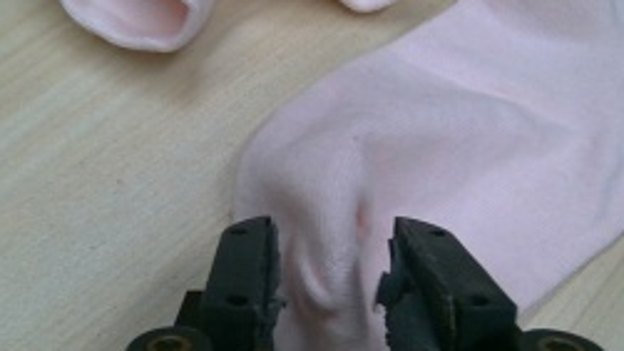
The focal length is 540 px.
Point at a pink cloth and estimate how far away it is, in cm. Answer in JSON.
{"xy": [520, 125], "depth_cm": 12.9}
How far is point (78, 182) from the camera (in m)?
0.123
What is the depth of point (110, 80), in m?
0.134
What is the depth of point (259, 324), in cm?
7.2
